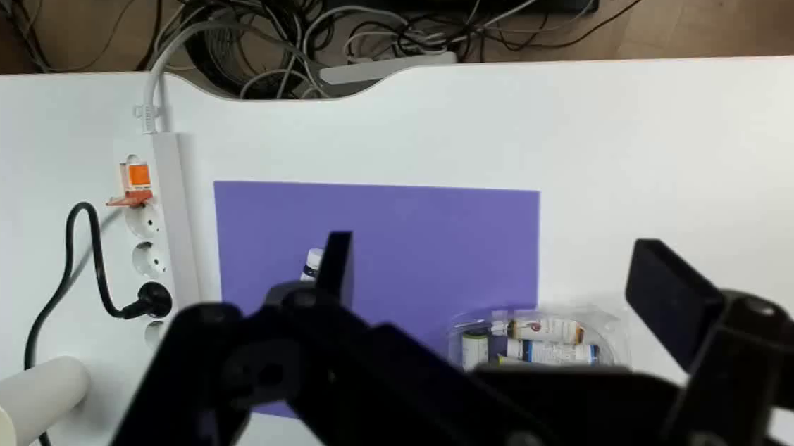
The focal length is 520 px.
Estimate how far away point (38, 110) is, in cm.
56.9
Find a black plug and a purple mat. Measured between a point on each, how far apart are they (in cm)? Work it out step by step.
Black plug: pixel (155, 300), depth ~ 53.2 cm
Purple mat: pixel (438, 236), depth ~ 49.5 cm
Offset across the image ~ 29.7 cm
Depth offset = 53.2 - 49.5 = 3.7 cm
Total distance = sqrt(offset across the image**2 + depth offset**2) = sqrt(29.7**2 + 3.7**2) = 29.9 cm
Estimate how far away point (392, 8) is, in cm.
118.4
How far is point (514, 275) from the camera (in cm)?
48.5
